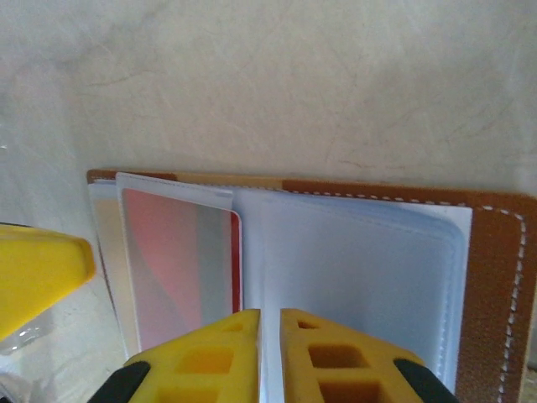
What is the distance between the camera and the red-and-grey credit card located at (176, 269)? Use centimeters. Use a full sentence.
The camera's distance to the red-and-grey credit card located at (176, 269) comes out to 13.1 centimeters.
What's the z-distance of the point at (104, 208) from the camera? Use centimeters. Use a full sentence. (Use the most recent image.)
The camera is separated from the point at (104, 208) by 15.4 centimeters.
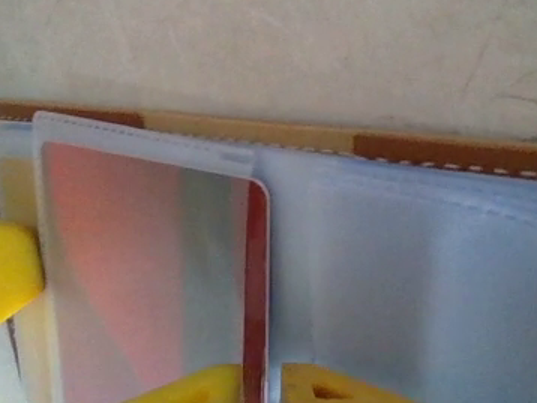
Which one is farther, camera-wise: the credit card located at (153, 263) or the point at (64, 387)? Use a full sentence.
Of the credit card located at (153, 263) and the point at (64, 387), the camera is farther from the point at (64, 387).
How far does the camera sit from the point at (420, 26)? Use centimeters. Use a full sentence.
The point at (420, 26) is at a depth of 7.4 centimeters.
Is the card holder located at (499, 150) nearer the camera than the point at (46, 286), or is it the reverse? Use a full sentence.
Looking at the card holder located at (499, 150) and the point at (46, 286), what sits nearer the lens is the card holder located at (499, 150).
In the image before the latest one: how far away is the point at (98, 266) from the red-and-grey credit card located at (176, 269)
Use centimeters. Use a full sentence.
The Euclidean distance from the red-and-grey credit card located at (176, 269) to the point at (98, 266) measures 6.9 centimeters.
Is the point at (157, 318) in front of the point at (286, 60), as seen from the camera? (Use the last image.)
no
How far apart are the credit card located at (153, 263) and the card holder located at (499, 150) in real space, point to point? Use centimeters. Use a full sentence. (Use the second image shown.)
The vector from the credit card located at (153, 263) to the card holder located at (499, 150) has a length of 6.9 centimeters.
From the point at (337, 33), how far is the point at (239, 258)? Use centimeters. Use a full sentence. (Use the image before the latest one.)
As the crow flies, the point at (337, 33) to the point at (239, 258) is 7.3 centimeters.
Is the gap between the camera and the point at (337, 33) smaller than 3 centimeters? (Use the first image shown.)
no
